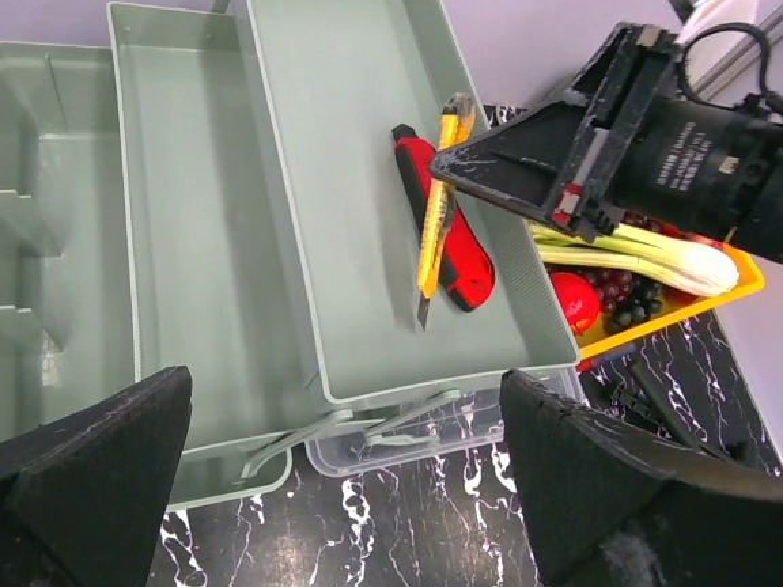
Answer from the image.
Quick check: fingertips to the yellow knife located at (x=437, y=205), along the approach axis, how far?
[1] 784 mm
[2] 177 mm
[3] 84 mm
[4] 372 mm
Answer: [2]
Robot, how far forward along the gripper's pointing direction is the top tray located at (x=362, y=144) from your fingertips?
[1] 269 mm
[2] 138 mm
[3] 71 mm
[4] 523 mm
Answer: [1]
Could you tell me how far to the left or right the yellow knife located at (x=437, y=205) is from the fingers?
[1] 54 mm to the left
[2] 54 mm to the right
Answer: [2]
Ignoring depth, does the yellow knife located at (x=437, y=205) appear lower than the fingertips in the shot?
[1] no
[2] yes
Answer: [1]
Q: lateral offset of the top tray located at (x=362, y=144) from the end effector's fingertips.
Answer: 9 mm to the right.
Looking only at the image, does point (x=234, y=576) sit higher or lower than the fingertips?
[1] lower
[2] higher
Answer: [1]
